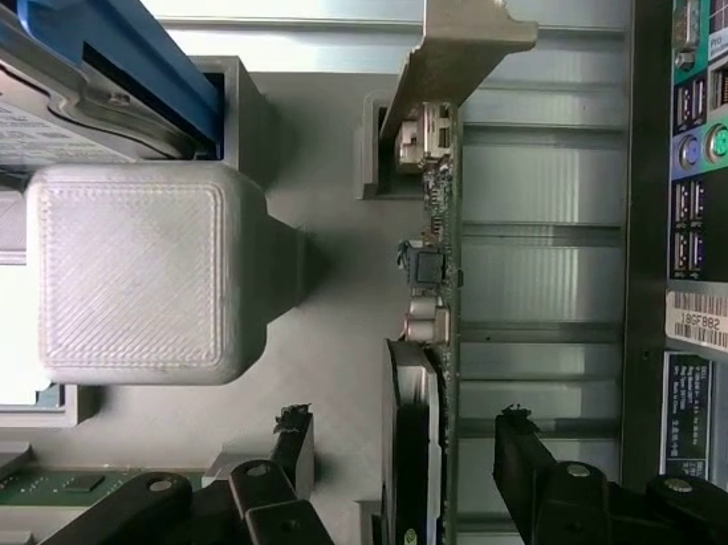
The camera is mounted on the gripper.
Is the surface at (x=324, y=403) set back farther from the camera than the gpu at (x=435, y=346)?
Yep.

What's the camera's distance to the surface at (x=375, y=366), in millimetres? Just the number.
207

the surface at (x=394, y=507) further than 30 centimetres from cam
Nope.

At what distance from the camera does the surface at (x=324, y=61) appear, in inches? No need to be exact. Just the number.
8

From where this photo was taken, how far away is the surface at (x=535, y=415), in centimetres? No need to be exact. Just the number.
21

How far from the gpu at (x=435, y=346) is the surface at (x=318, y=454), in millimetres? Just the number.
97

